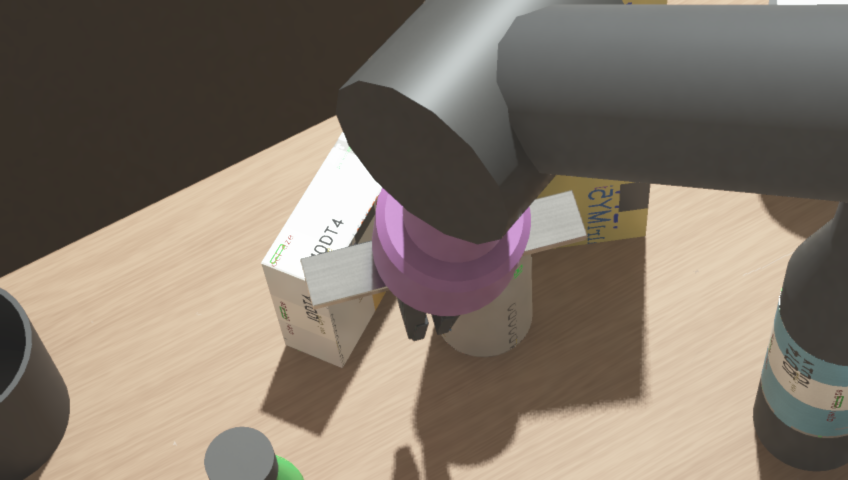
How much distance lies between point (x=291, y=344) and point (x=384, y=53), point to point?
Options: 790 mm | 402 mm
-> 402 mm
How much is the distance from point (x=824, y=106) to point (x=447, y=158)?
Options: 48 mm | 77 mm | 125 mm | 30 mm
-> 125 mm
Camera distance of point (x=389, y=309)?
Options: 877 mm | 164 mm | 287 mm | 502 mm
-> 877 mm
